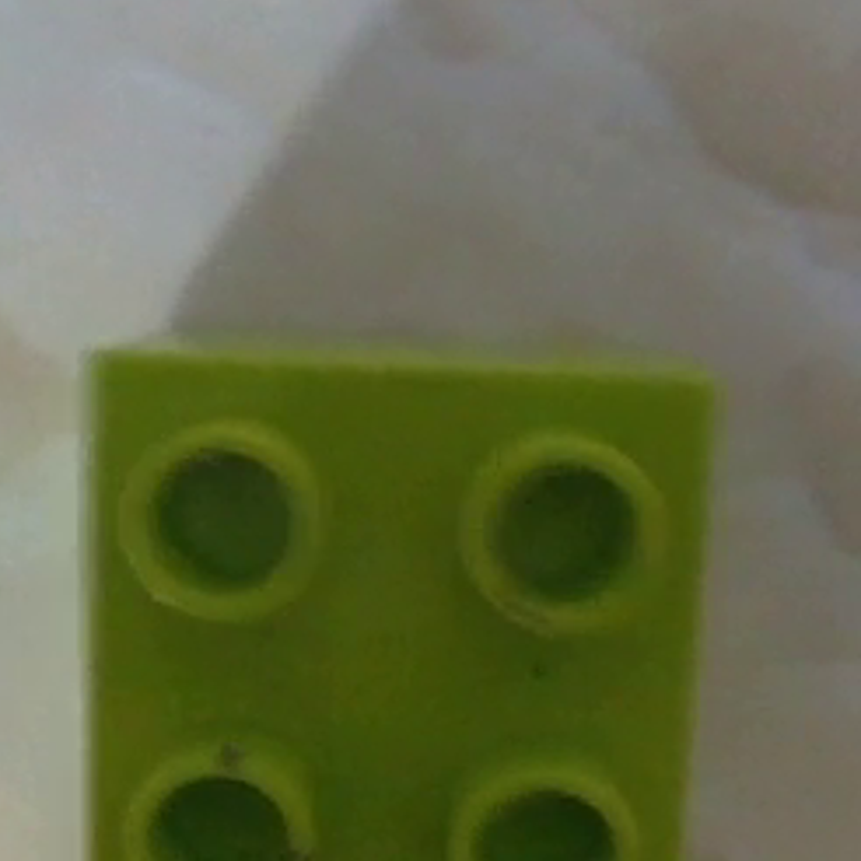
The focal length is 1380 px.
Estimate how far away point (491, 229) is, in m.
0.085
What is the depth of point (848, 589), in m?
0.088
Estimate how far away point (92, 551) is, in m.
0.071
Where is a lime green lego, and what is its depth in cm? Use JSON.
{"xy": [397, 579], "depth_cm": 7.0}
